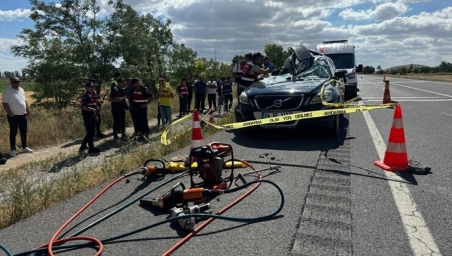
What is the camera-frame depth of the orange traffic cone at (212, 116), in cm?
960.9
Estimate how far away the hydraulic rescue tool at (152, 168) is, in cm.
482.4
